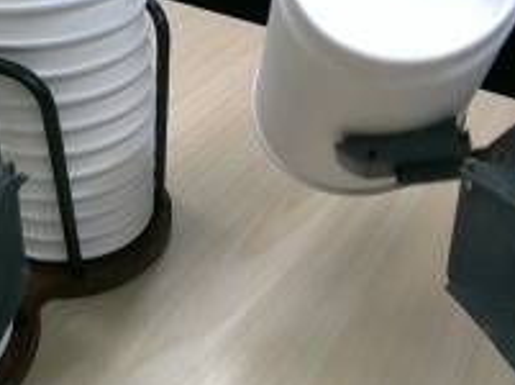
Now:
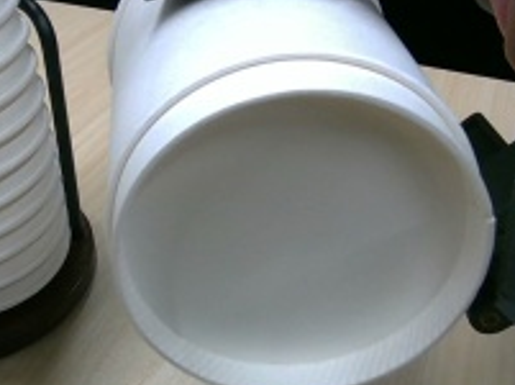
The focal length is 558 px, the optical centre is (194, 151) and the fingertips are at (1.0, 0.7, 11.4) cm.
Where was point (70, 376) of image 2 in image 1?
[146, 317]
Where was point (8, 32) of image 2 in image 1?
[136, 26]
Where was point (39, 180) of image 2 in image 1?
[141, 152]
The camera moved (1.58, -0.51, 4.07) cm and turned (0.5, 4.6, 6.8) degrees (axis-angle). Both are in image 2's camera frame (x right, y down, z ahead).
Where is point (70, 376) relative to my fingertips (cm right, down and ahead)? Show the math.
Same point in image 1: (146, 317)
Lens distortion: small
Corrected for the turn = (146, 317) rotated by (-0.5, -4.6, -6.8) degrees = (121, 331)
Disparity in x = 121 - 70 = 51 px
Pixels from centre = 121 - 194 = -73 px
Depth = (focal length * move right - pixels from centre * move ahead) / disparity = (558 * 1.58 - (-73) * 4.07) / 51 = (881.64 - (-297.11)) / 51 = 1178.75 / 51 = 23.1 cm
Right of the camera = (x - centre x) * depth / focal length = (70 - 194) * 23.1 / 558 = -5.1 cm
Down from the camera = (y - centre y) * depth / focal length = (376 - 151) * 23.1 / 558 = 9.3 cm
From the fingertips = (right, down, depth) - fingertips = (-5.1, 9.3, 23.1) - (1.0, 0.7, 11.4) = (-6.1, 8.6, 11.7) cm
Would the fingertips close on that exact spot? no
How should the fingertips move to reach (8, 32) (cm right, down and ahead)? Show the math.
Same point in image 1: (136, 26)
Lens distortion: small
Corrected for the turn = (136, 26) rotated by (-0.5, -4.6, -6.8) degrees = (76, 40)
Disparity in x = 76 - 8 = 68 px
Pixels from centre = 76 - 194 = -118 px
Depth = (focal length * move right - pixels from centre * move ahead) / disparity = (558 * 1.58 - (-118) * 4.07) / 68 = (881.64 - (-480.26)) / 68 = 1361.9 / 68 = 20.0 cm
Right of the camera = (x - centre x) * depth / focal length = (8 - 194) * 20.0 / 558 = -6.7 cm
Down from the camera = (y - centre y) * depth / focal length = (32 - 151) * 20.0 / 558 = -4.3 cm
From the fingertips = (right, down, depth) - fingertips = (-6.7, -4.3, 20.0) - (1.0, 0.7, 11.4) = (-7.7, -5.0, 8.6) cm
Would the fingertips close on that exact spot? no
